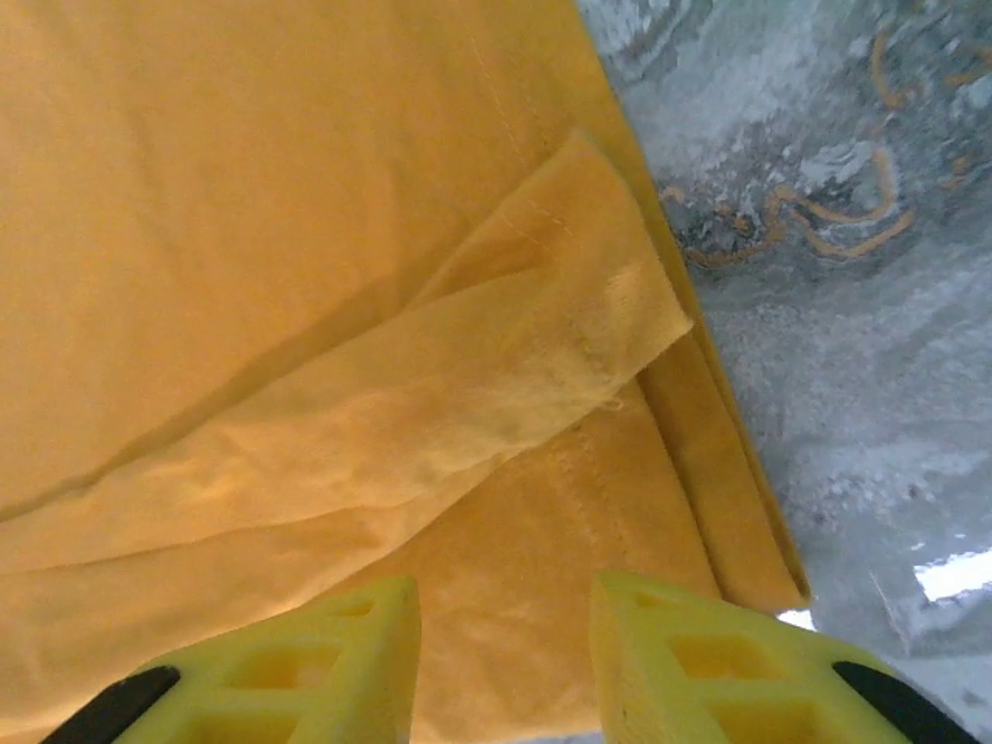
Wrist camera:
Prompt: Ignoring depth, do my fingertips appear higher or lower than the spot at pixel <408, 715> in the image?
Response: Higher

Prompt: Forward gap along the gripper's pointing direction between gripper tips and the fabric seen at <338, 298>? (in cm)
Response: Approx. 7.2 cm

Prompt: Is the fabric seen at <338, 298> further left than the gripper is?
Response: Yes

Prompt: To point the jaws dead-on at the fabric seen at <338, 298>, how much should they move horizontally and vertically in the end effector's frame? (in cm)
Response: 4.0 cm left; 2.5 cm up

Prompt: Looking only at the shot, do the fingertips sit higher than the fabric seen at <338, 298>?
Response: No

